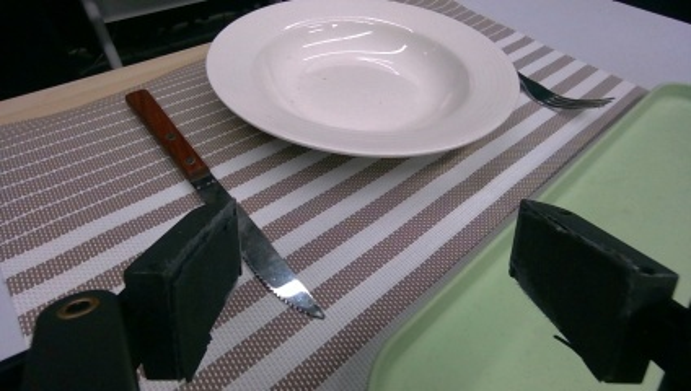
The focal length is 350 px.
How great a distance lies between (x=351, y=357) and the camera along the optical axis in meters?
0.14

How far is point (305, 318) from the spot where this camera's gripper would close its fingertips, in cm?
6.9

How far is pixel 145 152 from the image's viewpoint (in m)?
0.22

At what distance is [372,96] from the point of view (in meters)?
0.26

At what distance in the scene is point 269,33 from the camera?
268 millimetres

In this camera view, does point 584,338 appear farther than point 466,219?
No

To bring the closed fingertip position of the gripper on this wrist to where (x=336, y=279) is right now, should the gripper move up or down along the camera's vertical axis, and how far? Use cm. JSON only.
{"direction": "down", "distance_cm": 3.4}

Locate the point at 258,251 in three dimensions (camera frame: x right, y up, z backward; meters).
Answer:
(-0.042, -0.028, -0.174)

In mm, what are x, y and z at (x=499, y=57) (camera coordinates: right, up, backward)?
(113, 99, -254)

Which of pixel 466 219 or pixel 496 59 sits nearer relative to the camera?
pixel 466 219

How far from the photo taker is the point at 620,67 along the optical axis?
0.33 meters

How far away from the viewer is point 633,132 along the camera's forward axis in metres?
0.26

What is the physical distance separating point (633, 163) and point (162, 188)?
0.30 m

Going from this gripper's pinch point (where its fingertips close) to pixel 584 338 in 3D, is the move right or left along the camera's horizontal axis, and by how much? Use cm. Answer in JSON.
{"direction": "right", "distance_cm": 4.0}

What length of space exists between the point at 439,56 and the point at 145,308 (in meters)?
0.27

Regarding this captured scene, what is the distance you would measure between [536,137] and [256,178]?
19.8 centimetres

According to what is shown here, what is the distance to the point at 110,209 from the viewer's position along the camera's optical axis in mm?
187

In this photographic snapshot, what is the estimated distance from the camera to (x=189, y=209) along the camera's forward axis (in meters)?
0.19

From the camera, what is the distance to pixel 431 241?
0.19 m

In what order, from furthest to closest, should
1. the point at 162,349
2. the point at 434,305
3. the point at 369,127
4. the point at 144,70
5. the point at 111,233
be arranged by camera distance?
the point at 144,70 > the point at 369,127 > the point at 111,233 > the point at 434,305 > the point at 162,349

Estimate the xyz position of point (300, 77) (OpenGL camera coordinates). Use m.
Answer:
(-0.033, 0.089, -0.268)

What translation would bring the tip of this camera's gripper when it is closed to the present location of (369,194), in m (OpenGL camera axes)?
(0.004, 0.007, -0.093)

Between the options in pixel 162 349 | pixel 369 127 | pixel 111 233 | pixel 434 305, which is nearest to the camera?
pixel 162 349

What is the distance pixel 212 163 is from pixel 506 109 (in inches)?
7.07

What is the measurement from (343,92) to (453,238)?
0.14 m

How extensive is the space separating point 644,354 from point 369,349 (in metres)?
0.10
